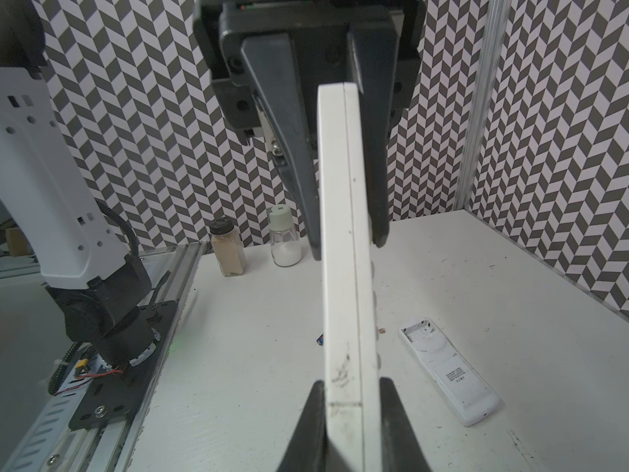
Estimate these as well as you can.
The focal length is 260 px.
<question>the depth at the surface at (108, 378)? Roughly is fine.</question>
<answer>~0.40 metres</answer>
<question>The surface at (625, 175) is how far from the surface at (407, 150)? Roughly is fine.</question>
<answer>~0.42 metres</answer>
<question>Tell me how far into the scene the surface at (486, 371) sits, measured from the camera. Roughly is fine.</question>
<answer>~0.32 metres</answer>
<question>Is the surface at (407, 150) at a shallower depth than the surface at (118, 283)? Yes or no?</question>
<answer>No</answer>
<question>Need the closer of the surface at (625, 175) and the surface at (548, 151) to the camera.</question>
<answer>The surface at (625, 175)</answer>
